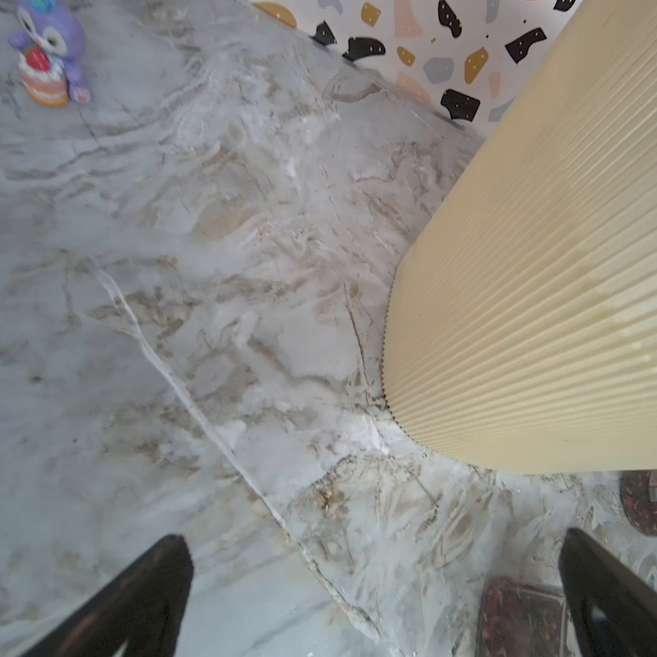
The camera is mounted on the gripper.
Operator: Tell me the along-axis distance from the gripper's tips to the purple bunny toy located at x=51, y=42. Tell me briefly.
Robot: Something like 24.5 cm.
Operator: How should I move — left/right, up/down — so the gripper aims at the purple bunny toy located at x=51, y=42? Tell me briefly.
Robot: I'd say 21.8 cm left and 14.4 cm up.
